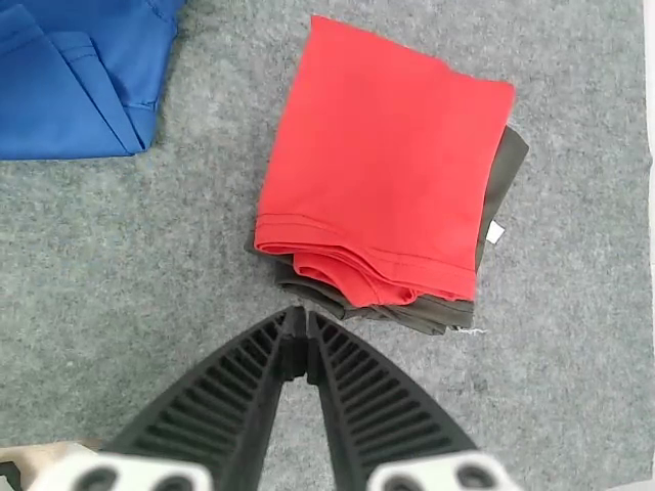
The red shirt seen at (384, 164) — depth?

approx. 288 mm

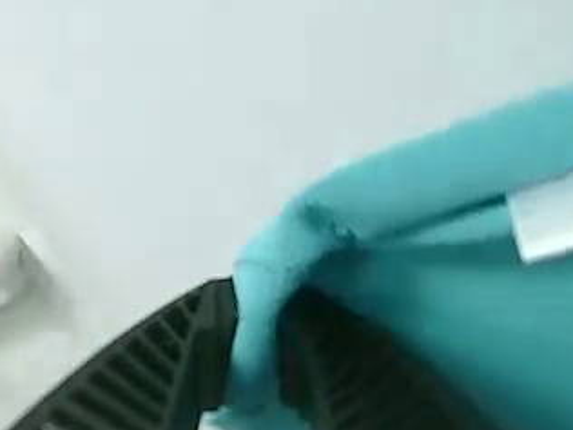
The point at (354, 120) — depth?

approx. 511 mm

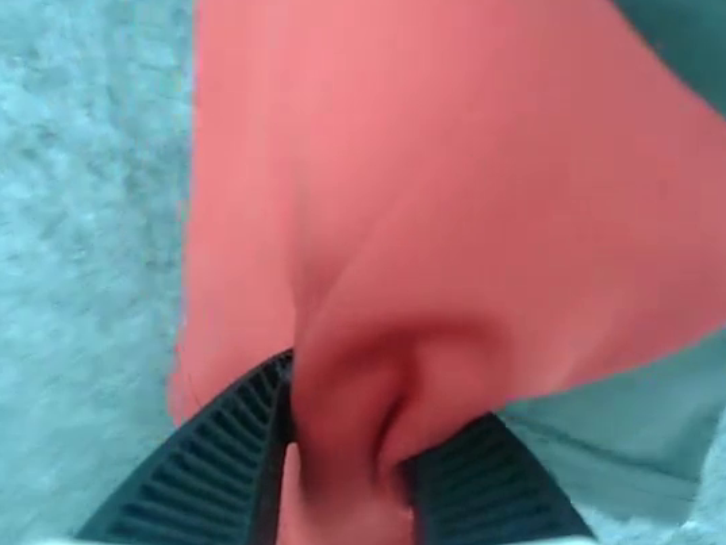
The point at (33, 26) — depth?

approx. 189 mm

